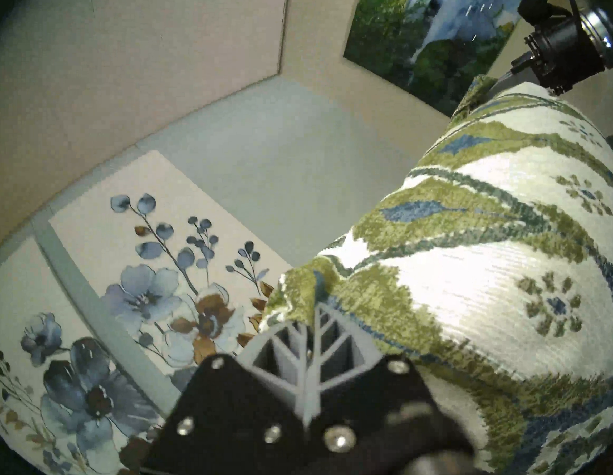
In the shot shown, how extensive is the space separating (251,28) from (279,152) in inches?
33.08

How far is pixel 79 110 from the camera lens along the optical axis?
95.3cm

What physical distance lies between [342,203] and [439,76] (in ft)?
2.928

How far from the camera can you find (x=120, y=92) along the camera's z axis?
3.511ft

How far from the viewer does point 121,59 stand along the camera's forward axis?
96.9cm

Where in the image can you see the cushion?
(481, 292)

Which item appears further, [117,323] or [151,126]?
[151,126]

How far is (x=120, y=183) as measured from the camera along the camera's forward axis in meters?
1.110

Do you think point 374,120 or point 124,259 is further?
point 374,120

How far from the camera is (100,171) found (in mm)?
1186

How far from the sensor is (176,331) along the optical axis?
86.5cm

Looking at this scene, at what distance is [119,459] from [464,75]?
220.9 centimetres

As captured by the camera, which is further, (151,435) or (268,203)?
(268,203)

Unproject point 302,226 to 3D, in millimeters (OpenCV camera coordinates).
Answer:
(-19, -50, 1218)

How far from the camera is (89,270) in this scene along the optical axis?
0.895 meters

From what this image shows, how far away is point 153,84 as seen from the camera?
3.914ft

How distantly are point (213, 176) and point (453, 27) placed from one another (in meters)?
1.425

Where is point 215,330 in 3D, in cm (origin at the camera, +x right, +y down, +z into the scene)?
(-33.0, 33.7, 89.4)
